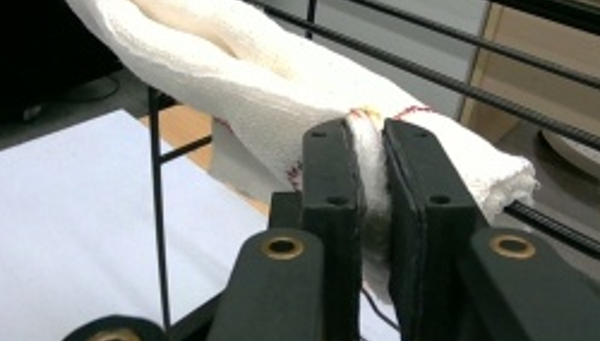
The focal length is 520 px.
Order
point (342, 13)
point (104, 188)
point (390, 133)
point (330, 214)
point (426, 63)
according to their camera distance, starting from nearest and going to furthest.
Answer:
point (330, 214) < point (390, 133) < point (104, 188) < point (426, 63) < point (342, 13)

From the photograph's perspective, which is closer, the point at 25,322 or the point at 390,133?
the point at 390,133

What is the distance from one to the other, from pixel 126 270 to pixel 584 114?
1.188 m

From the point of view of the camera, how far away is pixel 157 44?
125 mm

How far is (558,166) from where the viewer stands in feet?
5.555

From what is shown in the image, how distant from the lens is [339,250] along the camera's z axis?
76 millimetres

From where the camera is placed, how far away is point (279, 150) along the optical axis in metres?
0.116

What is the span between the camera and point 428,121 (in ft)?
0.368

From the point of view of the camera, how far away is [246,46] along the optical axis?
0.123 m

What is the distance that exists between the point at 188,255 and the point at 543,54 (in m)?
1.120

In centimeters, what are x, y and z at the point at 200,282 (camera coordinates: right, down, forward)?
(-8.2, 9.2, 44.5)

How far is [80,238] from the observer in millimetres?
470

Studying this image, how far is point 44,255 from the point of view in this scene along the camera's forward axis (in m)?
0.452

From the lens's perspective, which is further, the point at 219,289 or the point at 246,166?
the point at 219,289

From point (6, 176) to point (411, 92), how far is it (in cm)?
120.4

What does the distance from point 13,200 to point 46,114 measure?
1424 mm

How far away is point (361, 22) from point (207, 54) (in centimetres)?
150.9

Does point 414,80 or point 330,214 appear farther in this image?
point 414,80

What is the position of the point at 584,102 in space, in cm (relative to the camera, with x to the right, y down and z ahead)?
(69.8, -16.8, 124.0)

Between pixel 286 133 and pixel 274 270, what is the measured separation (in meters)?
0.051

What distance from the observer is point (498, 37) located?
4.339 ft

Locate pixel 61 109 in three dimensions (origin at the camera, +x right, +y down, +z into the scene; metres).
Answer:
(-0.820, -0.213, 1.804)

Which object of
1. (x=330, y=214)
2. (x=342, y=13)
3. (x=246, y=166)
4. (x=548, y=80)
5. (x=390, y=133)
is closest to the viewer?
(x=330, y=214)
